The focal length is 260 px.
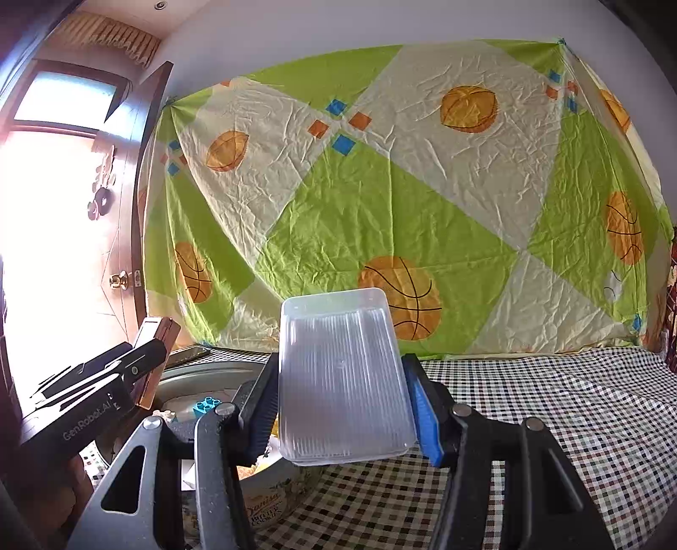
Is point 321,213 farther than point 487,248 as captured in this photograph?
Yes

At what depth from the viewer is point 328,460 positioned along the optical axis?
8.3cm

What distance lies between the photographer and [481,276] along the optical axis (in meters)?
0.419

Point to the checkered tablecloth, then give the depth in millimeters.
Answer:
[550, 406], 244 millimeters

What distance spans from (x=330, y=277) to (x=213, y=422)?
440mm

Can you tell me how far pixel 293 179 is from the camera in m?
0.497

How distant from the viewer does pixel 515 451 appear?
0.055 metres

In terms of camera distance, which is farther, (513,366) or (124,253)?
(124,253)

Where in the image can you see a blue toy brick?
(206, 404)

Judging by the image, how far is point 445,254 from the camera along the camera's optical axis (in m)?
0.433

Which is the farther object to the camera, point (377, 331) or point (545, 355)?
point (545, 355)

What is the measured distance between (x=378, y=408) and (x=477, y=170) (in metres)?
0.469

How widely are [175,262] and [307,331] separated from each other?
0.676 meters

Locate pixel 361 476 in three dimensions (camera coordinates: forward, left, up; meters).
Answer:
(0.206, -0.019, -0.180)

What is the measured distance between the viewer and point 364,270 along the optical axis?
18.82 inches

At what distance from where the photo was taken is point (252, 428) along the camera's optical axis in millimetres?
69

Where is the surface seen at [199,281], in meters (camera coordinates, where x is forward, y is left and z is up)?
(0.600, 0.365, 0.026)

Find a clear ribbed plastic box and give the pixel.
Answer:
(343, 377)

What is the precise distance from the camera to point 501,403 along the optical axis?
29.1 centimetres

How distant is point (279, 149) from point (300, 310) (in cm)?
50.5
